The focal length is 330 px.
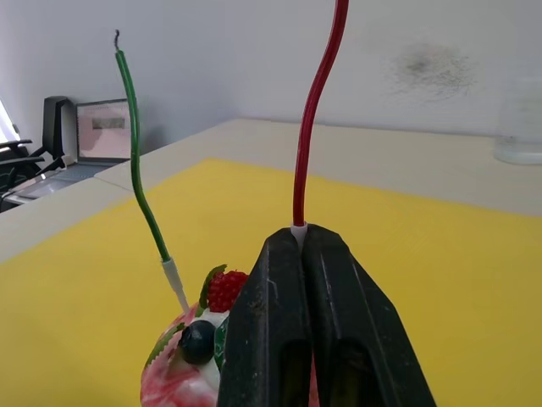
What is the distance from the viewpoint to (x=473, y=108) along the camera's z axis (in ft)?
1.742

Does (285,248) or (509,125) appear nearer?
(285,248)

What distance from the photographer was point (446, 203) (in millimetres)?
363

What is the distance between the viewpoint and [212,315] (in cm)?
12.9

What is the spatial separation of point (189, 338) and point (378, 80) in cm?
61.1

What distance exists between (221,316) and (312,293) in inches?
2.69

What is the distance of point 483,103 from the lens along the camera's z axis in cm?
52.0

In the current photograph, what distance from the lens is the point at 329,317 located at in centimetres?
6.2

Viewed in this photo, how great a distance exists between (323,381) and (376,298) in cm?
1.9

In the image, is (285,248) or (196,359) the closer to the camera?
(285,248)

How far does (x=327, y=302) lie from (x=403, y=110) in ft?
2.027

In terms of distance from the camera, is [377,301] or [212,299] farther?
[212,299]

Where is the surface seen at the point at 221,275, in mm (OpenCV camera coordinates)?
(-20, 30, 136)

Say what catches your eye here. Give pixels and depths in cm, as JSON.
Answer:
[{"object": "cake", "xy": [182, 378], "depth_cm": 11.9}, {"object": "red candle", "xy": [307, 119], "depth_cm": 8.7}, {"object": "green candle", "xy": [135, 170], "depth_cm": 14.6}]

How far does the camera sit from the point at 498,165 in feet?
1.442

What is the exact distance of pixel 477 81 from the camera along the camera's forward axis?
513 mm

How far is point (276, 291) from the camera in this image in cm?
6.5

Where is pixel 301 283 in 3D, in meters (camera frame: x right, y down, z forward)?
(0.006, 0.017, 0.068)
